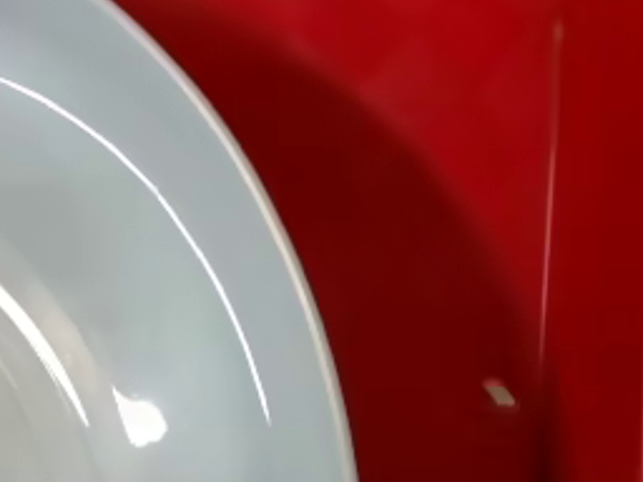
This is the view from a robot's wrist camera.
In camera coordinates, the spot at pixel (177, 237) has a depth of 12 cm.
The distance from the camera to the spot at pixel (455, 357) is 11 cm.
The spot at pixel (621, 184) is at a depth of 11 cm.
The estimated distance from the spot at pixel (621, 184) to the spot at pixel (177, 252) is 6 cm.
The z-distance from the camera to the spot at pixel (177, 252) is 12 cm.
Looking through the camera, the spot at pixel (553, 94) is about 11 cm away.
